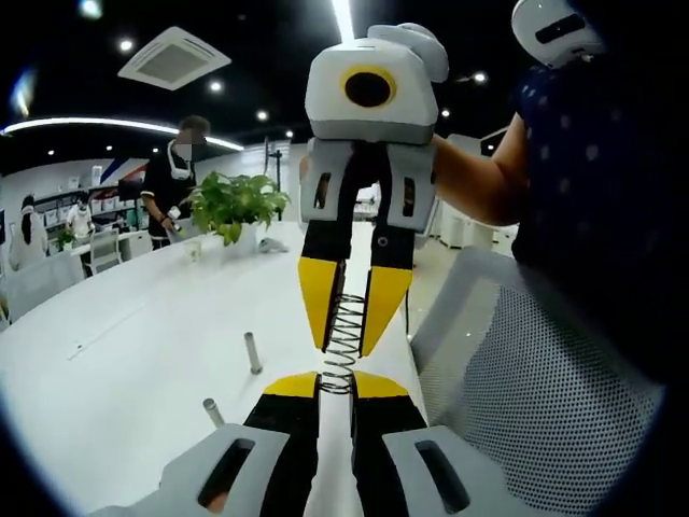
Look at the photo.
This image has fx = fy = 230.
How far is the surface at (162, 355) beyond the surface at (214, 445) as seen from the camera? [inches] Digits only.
8.2
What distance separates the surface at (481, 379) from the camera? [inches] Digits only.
7.1
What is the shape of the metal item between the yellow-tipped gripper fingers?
It has the shape of a helical coil.
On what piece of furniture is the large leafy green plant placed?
On the white table.
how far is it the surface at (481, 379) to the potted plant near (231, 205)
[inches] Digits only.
31.5
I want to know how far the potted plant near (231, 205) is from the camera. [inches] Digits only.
27.5
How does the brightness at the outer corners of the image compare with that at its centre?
The outer corners are considerably darker than the centre of the image.
